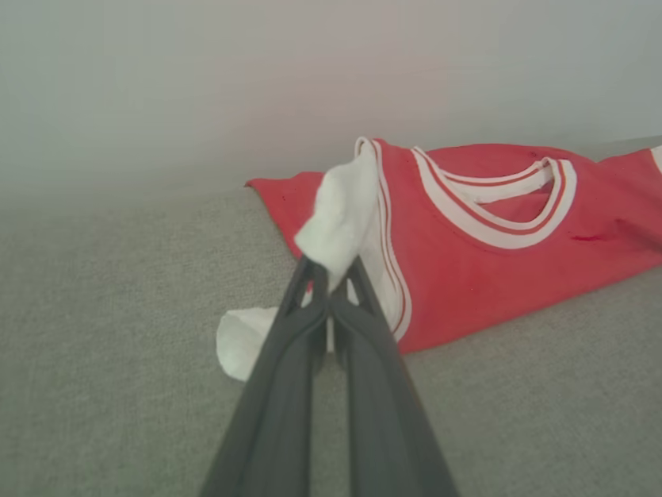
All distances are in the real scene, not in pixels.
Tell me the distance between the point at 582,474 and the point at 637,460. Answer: Estimated: 3.2 cm.
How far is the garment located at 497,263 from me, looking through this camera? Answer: Estimated at 25.2 cm.
